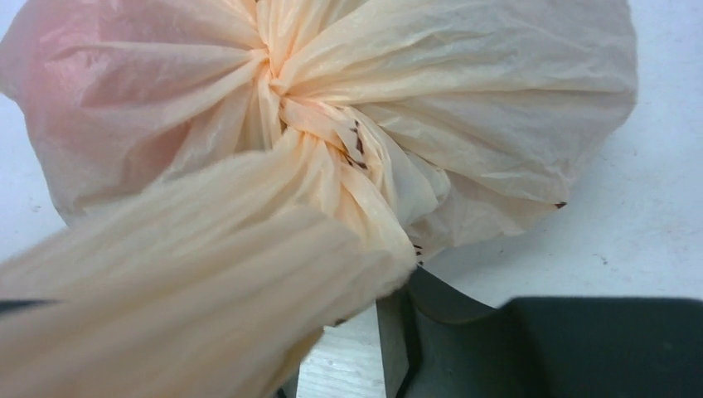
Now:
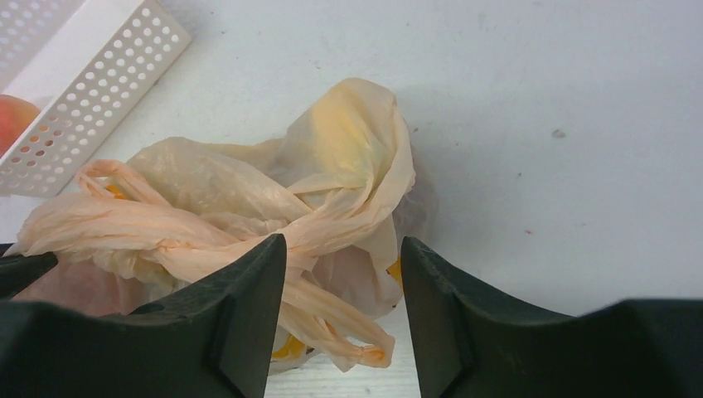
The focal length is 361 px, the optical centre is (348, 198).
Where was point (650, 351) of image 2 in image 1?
on the gripper
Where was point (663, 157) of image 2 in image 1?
out of view
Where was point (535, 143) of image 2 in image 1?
out of view
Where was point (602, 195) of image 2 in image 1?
out of view
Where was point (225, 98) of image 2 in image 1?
out of view
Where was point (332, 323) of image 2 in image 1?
moved
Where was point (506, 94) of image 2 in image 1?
out of view
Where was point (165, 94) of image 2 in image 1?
out of view
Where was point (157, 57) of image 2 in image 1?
out of view
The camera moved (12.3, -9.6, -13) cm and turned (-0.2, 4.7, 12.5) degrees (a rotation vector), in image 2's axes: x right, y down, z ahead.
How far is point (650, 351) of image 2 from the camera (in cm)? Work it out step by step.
Same point in image 1: it moves with the camera, so can't triangulate
Estimated depth ~ 3.2 cm
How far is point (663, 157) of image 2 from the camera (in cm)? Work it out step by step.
Same point in image 1: out of view, so can't triangulate
Estimated depth ~ 31.0 cm
